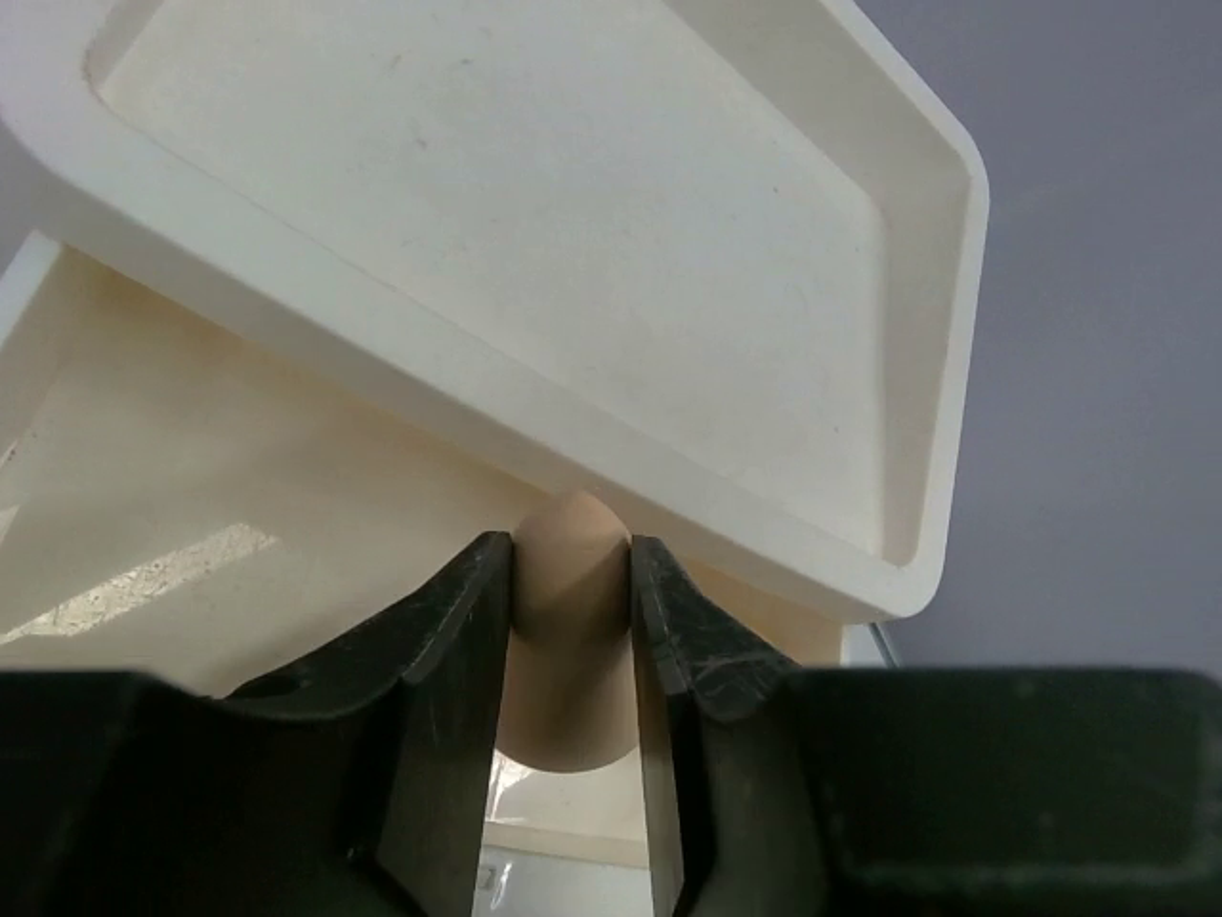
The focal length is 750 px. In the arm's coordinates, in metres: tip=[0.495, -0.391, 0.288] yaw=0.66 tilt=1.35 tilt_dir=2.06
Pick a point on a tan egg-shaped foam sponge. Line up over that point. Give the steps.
Tan egg-shaped foam sponge: pixel (569, 648)
Going straight down, the gripper lands at: (569, 550)
Gap right in the image ≈ -0.003 m
Gap up in the image ≈ -0.020 m
Image right, in the arm's axes = (cos(yaw), sin(yaw)) = (cos(0.66), sin(0.66)) = (0.790, 0.613)
Image up, in the arm's axes = (-sin(yaw), cos(yaw)) = (-0.613, 0.790)
Move = gap right * image right + gap up * image up = -0.003 * (0.790, 0.613) + (-0.020) * (-0.613, 0.790) = (0.010, -0.018) m
Target = tip + move = (0.495, -0.391) + (0.010, -0.018) = (0.505, -0.409) m
Distance to move = sqrt(0.010^2 + (-0.018)^2) = 0.021 m
Already lined up (within 0.02 m)? 0.021 >= 0.02, so no
